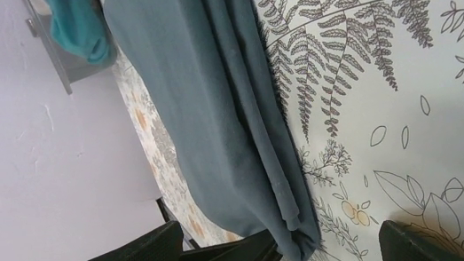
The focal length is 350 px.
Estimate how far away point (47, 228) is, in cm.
77.2
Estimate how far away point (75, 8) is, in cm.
48.7
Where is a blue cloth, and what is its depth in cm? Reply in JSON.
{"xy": [79, 28], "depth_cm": 50.2}
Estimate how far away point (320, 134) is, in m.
0.17
